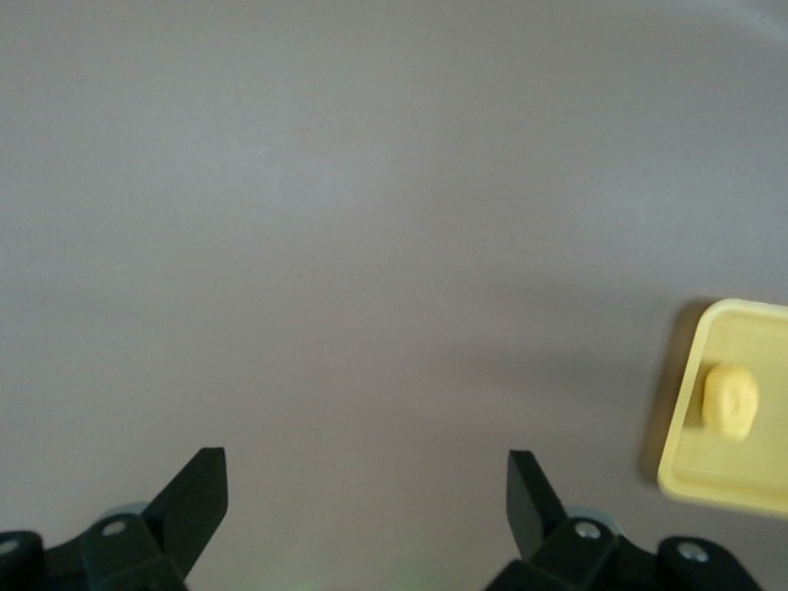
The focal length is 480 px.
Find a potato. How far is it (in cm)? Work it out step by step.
Pixel: (729, 402)
Opposite edges: (726, 439), (734, 364)
Size in pixels = sqrt((734 - 726)**2 + (439 - 364)**2) = 75 px
Real size ~ 9.3 cm
Distance = focal length * real size / size in pixels = 480 * 9.3 / 75 = 59.5 cm
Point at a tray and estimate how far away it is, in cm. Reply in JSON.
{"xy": [680, 425], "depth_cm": 60.4}
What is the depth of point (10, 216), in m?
0.634
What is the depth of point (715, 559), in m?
0.094
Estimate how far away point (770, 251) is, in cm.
57.7
